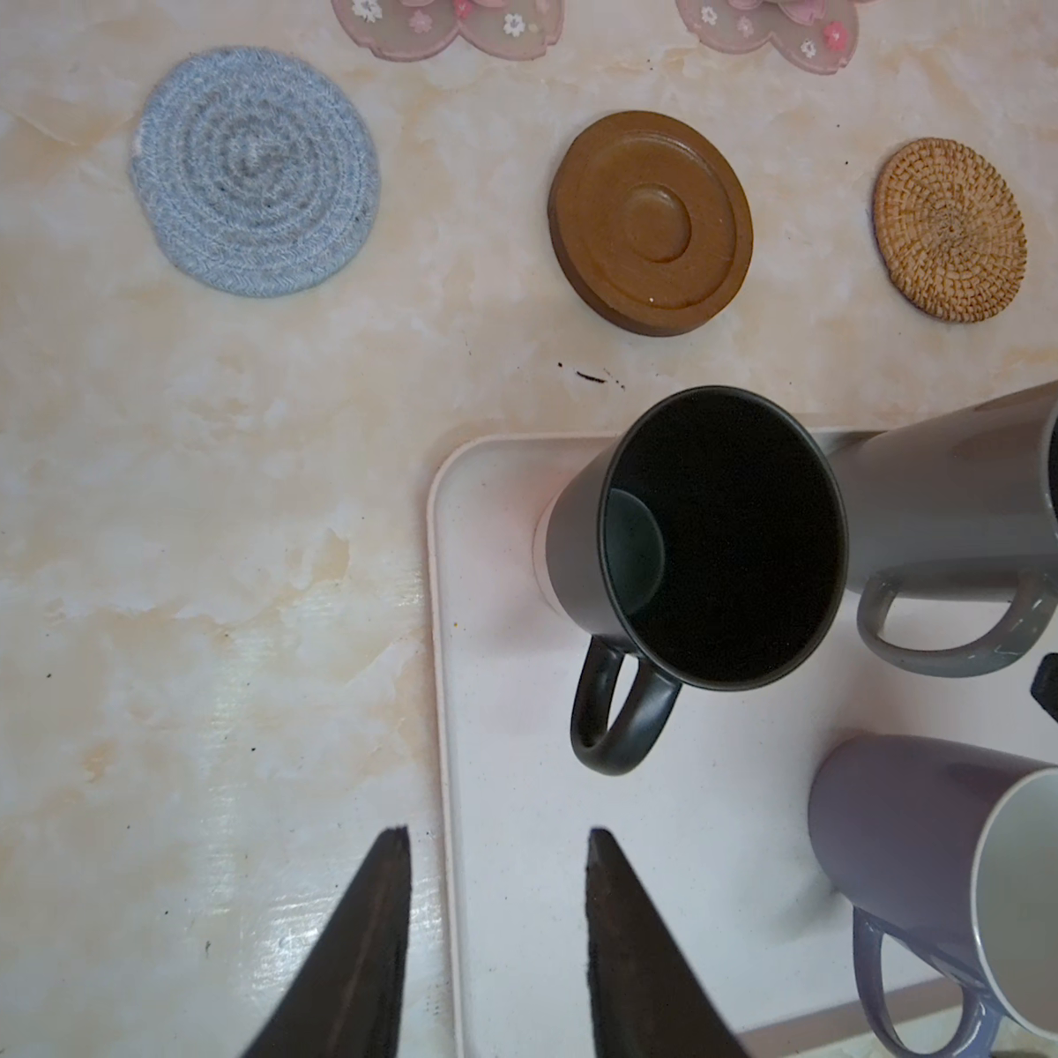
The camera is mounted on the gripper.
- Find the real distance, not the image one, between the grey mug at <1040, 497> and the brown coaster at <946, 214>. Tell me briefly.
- About 24 cm, straight-line.
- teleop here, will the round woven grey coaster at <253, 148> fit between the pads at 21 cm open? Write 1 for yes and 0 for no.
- 1
